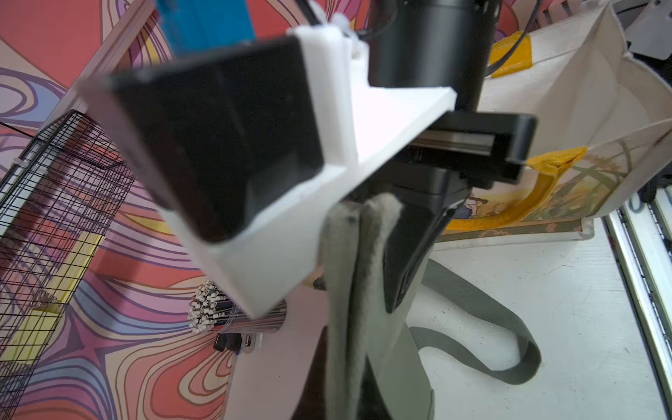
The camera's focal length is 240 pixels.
### How far away does the point at (135, 399) sit from the point where this was shot?
[A] 23.1cm
[B] 44.4cm
[B]

### What distance is the point at (80, 65) from the camera at?
[A] 29.2cm
[B] 13.2cm
[C] 19.6cm
[D] 43.3cm
[D]

### What is the true 3D distance from the point at (168, 243) to the point at (116, 31)?
[A] 40.7cm
[B] 22.8cm
[A]

### Compute the depth of the point at (64, 250) in camera coordinates.
[A] 5.1cm
[B] 19.8cm
[C] 39.3cm
[D] 10.0cm
[C]

